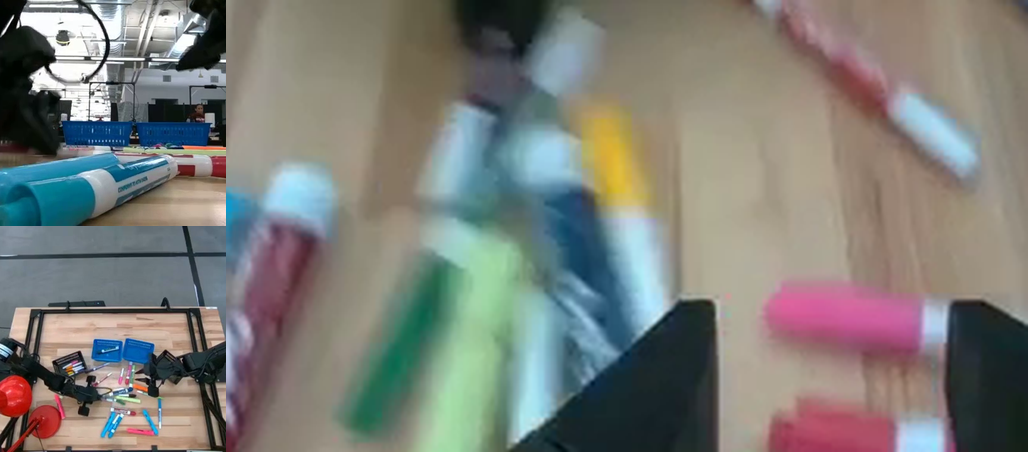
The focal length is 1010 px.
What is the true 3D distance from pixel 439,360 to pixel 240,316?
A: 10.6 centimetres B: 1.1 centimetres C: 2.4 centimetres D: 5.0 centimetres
D
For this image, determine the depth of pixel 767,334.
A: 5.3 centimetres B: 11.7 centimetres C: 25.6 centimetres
C
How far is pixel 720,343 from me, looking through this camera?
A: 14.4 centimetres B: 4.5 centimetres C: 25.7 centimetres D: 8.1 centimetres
C
